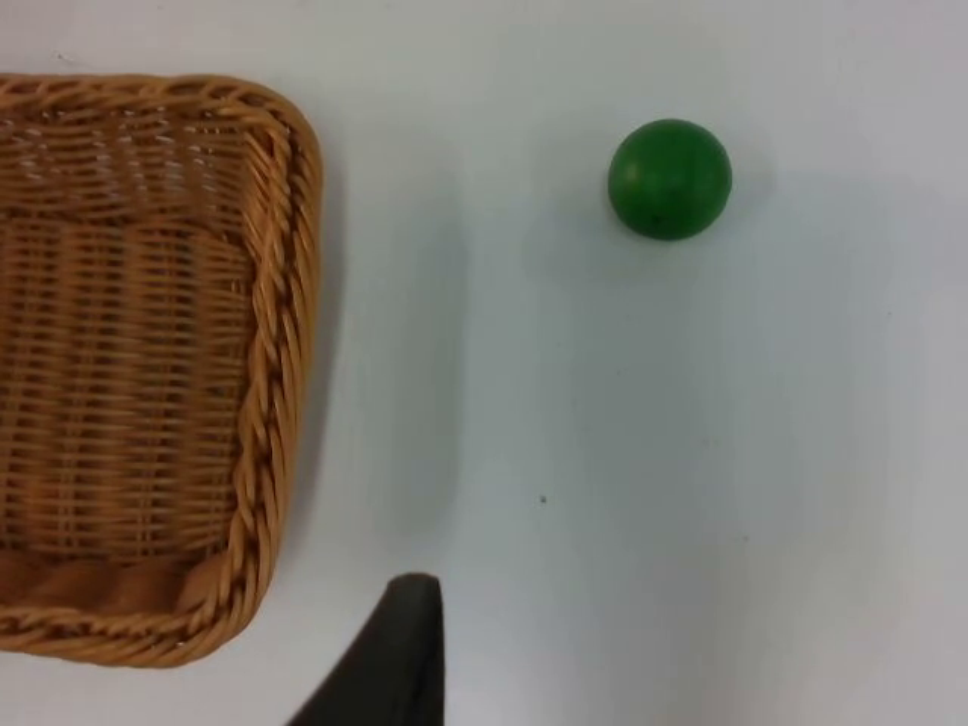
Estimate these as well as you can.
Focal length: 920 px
Find the true width of the green ball at (670, 174).
(A) 8.3 cm
(B) 4.4 cm
(B)

